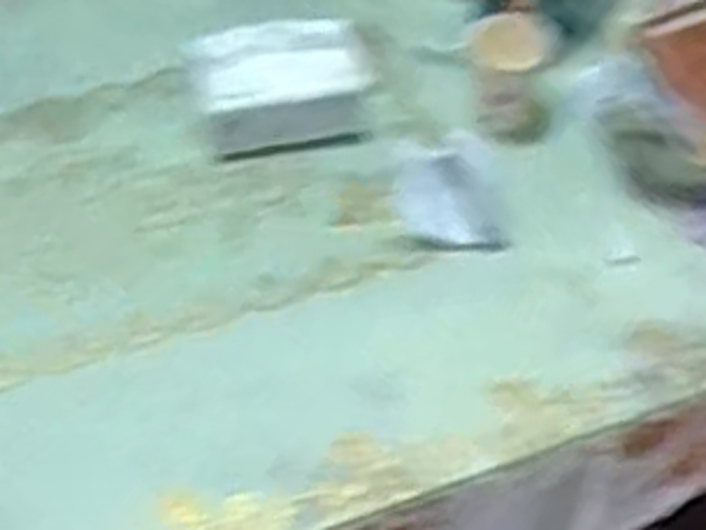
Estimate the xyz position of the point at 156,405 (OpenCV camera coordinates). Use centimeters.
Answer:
(-15.0, 10.8, 101.7)

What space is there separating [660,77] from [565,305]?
21.2 centimetres

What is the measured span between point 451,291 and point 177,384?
0.764 feet

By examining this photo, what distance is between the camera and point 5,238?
1.13 m

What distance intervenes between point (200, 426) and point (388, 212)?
25.9 centimetres

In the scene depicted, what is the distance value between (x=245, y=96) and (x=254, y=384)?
10.86 inches

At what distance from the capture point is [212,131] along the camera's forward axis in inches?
46.03

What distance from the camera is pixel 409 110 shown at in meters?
1.21

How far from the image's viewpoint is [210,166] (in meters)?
1.19

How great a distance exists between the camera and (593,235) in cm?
112.0

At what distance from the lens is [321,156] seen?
119.8 centimetres

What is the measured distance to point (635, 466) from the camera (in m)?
1.06

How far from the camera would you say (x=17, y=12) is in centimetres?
134.8

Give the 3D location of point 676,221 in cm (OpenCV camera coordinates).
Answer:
(27.4, -3.6, 112.8)

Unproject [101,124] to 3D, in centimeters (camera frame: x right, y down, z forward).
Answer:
(-22.4, -12.4, 120.4)

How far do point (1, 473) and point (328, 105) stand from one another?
1.425 feet

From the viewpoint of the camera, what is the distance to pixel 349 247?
110.9 centimetres
